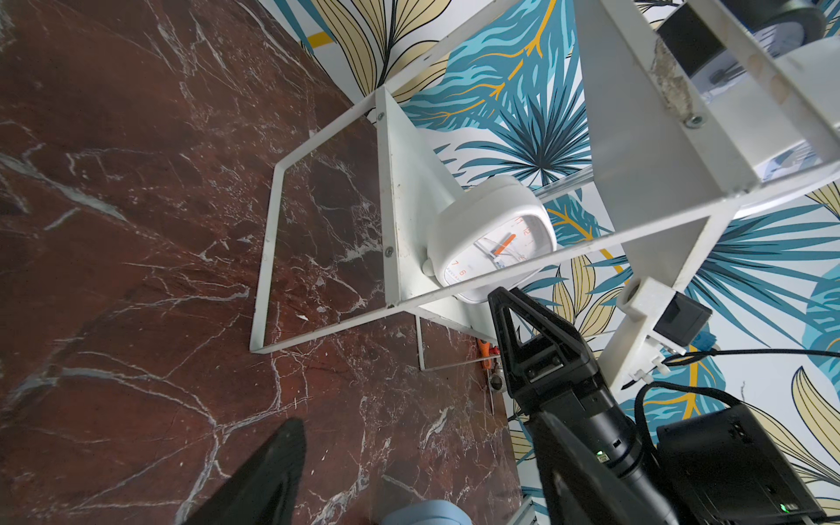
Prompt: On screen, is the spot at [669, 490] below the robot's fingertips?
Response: Yes

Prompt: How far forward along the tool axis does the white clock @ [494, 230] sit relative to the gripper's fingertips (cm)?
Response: 13.4 cm

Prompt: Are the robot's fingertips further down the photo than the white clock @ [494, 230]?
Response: Yes

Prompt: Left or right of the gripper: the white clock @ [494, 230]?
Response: Right

